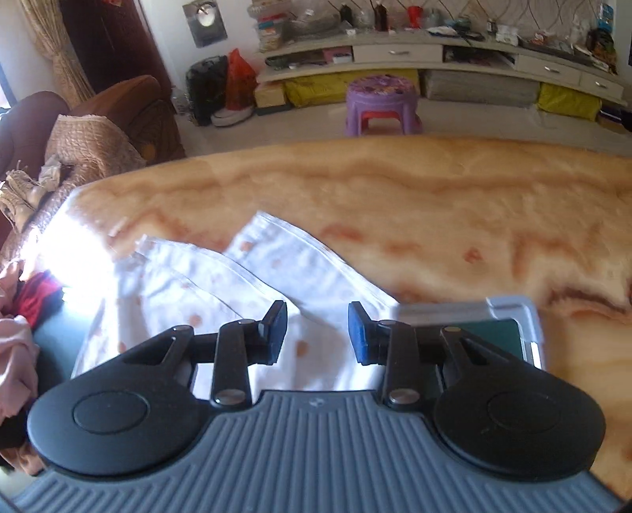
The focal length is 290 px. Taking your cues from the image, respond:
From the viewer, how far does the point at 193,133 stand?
1659mm

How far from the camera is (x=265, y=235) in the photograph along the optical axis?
1.041ft

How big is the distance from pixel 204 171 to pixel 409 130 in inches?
32.40

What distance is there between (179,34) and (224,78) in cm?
54.6

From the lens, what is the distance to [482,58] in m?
1.212

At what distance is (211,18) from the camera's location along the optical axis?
1368mm

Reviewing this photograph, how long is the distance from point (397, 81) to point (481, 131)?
1.780ft

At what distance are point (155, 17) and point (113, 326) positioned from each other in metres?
2.183

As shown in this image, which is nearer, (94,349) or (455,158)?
(94,349)

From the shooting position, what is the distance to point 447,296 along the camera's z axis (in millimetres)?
240

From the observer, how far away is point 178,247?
0.329 metres

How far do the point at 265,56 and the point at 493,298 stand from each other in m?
1.639

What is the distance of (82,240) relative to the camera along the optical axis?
1.312 feet

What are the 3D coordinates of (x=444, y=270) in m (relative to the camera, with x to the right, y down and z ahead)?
(0.116, 0.023, 0.257)

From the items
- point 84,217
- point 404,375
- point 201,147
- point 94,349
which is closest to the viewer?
point 404,375

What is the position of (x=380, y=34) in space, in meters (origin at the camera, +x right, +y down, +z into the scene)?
(0.326, -1.123, 1.257)

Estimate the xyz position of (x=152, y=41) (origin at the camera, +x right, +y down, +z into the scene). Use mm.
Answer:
(-1272, -1556, 1579)

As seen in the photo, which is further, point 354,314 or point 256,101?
point 256,101

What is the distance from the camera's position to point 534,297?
0.719ft

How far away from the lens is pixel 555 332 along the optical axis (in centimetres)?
19.3

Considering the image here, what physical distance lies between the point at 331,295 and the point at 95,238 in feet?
1.360

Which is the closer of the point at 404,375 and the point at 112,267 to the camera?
the point at 404,375

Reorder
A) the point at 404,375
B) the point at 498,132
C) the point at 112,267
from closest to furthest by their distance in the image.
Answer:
the point at 404,375 → the point at 112,267 → the point at 498,132
